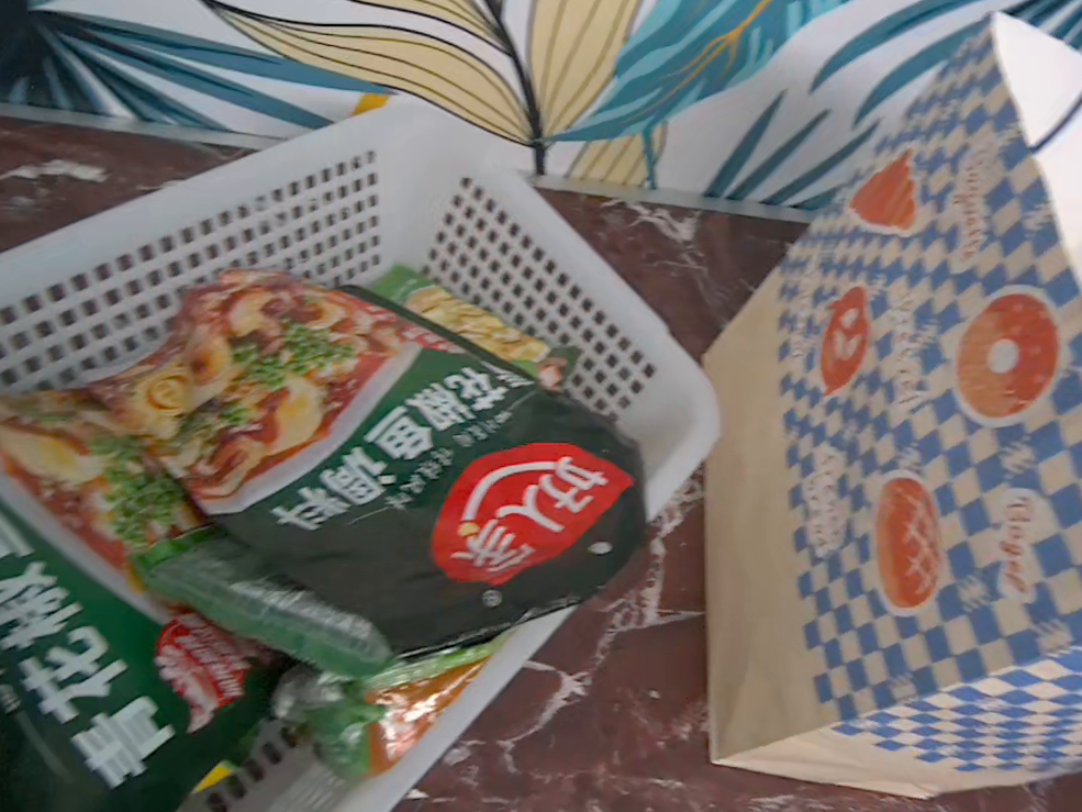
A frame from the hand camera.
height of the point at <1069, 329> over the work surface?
About 27.0 centimeters.
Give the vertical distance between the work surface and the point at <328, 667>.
About 13.1 centimeters.
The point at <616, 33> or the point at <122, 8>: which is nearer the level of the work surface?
The point at <122, 8>.
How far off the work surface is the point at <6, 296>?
About 9.8 centimeters.
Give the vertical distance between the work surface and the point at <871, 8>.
About 16.8 centimeters.
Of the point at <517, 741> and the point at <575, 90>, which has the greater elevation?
The point at <575, 90>.
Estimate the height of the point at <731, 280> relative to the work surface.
About 0.0 centimeters.
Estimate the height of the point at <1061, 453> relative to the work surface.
About 25.1 centimeters.
